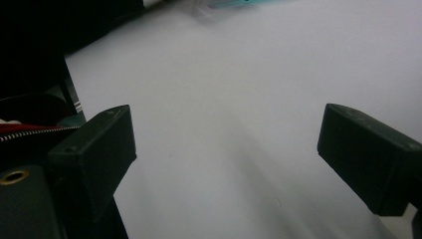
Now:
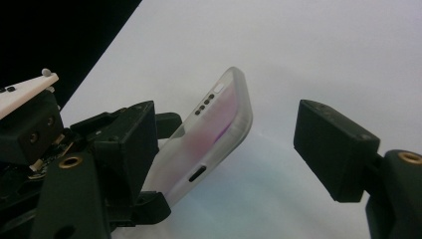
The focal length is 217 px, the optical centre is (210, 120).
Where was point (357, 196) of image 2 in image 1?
on the gripper
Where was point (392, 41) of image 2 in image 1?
out of view
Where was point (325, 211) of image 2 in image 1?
[311, 70]
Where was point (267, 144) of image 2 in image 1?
[277, 30]
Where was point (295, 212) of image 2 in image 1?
[285, 69]
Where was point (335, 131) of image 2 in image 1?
on the gripper
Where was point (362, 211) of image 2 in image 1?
[340, 72]
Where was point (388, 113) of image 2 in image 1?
[382, 22]
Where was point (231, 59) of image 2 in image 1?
out of view
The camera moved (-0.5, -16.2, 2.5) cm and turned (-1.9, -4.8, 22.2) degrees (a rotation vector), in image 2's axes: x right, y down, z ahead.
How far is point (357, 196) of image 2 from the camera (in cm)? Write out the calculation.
Match in image 1: it moves with the camera, so can't triangulate
Depth by eye ≈ 7.5 cm
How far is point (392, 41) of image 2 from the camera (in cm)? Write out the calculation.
Match in image 1: out of view, so can't triangulate
Depth by eye ≈ 19.4 cm
